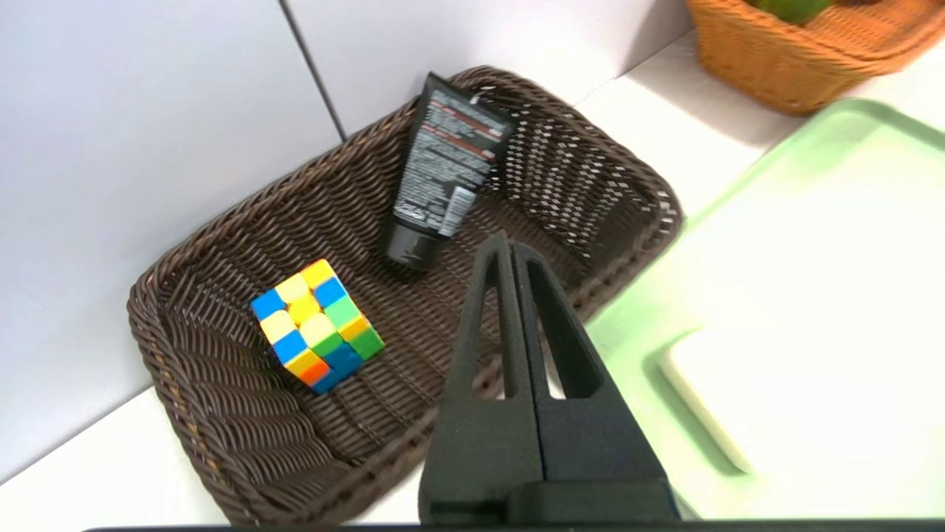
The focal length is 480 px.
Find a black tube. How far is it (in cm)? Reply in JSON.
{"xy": [442, 173], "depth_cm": 33.6}
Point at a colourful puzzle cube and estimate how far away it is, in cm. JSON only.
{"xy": [316, 324], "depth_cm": 29.7}
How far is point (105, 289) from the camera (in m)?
0.292
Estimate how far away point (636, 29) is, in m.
0.452
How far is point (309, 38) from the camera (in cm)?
26.6
